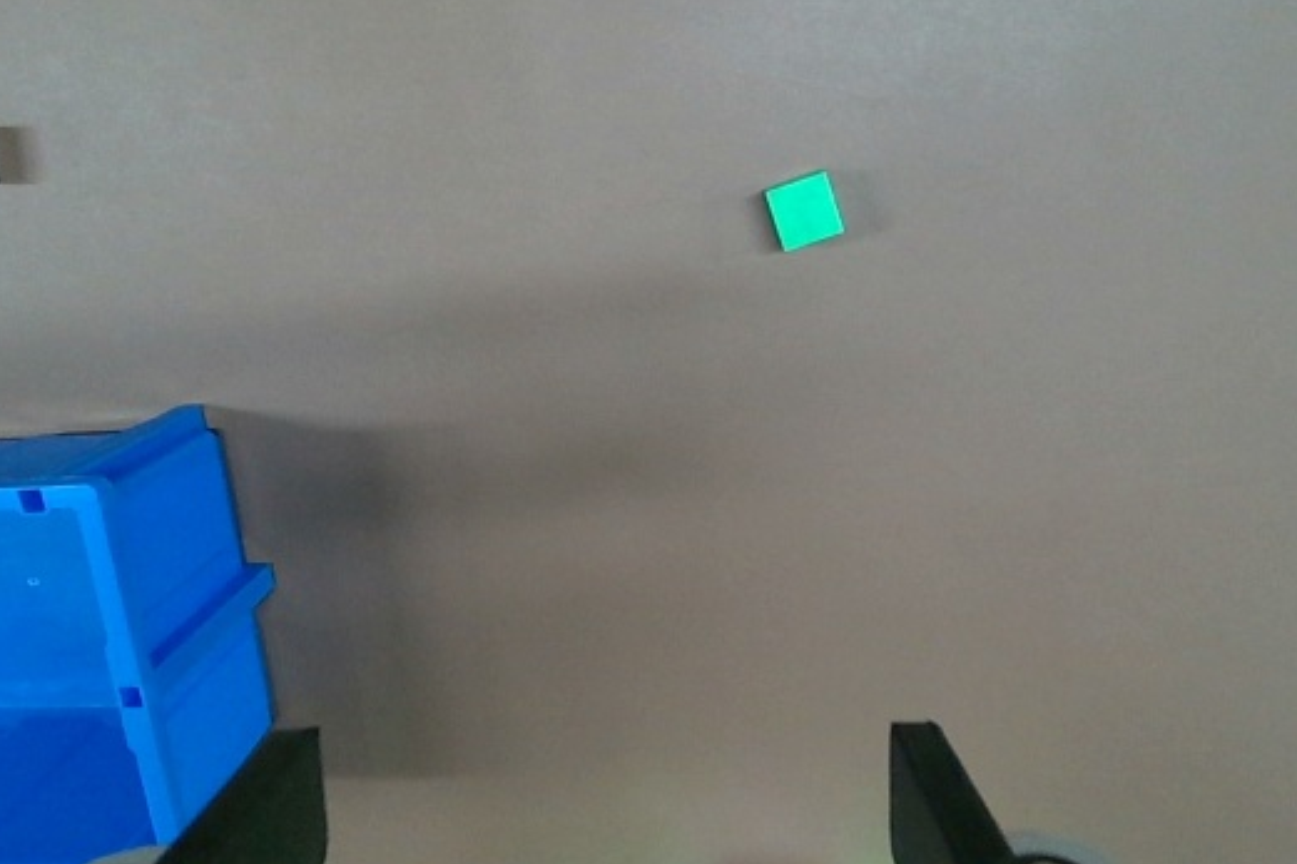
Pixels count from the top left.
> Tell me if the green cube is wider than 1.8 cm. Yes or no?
yes
